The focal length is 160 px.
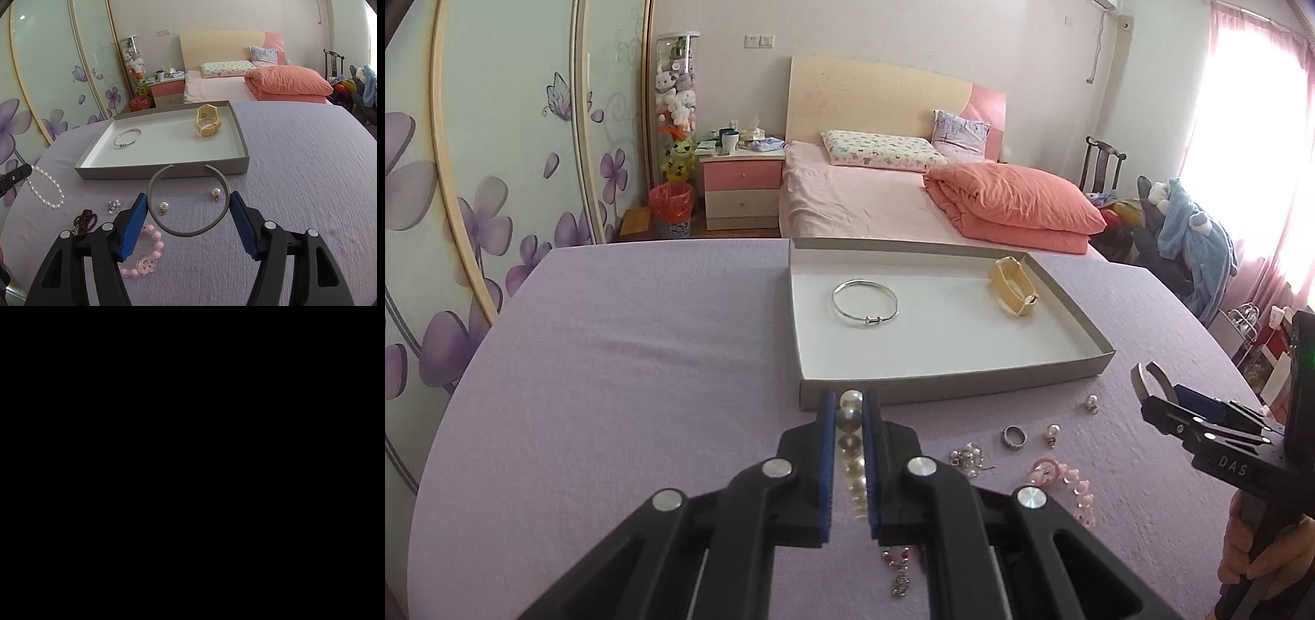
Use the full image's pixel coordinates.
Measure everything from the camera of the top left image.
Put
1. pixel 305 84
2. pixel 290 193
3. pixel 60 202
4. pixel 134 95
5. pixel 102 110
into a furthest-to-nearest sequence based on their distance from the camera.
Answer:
pixel 134 95, pixel 102 110, pixel 305 84, pixel 60 202, pixel 290 193

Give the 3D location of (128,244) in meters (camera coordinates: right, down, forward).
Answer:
(-0.031, 0.047, 0.067)

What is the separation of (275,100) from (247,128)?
0.916 m

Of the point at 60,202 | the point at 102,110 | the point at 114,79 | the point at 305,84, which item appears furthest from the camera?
the point at 114,79

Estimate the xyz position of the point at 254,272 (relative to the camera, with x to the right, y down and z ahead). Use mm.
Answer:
(73, 131, 124)

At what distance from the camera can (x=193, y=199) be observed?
0.213 m

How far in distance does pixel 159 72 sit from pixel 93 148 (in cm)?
188.7

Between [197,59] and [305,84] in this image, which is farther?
[197,59]

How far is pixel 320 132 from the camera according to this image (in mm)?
273

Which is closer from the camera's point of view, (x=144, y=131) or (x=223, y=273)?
(x=223, y=273)

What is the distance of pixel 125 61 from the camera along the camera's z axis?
68.49 inches

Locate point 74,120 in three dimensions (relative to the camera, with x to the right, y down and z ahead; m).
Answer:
(-1.006, -0.288, 1.100)

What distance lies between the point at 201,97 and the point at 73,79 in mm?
1202

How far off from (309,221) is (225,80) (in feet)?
5.288

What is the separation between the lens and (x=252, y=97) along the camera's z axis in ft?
3.733

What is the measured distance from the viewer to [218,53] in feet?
5.829

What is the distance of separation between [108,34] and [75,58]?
801 mm

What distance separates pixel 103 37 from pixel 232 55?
174.0cm

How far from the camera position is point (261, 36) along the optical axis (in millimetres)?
1544

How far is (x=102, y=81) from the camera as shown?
1.472 metres

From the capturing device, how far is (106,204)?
22.5cm

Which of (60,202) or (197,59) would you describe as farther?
(197,59)

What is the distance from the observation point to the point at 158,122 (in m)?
0.391
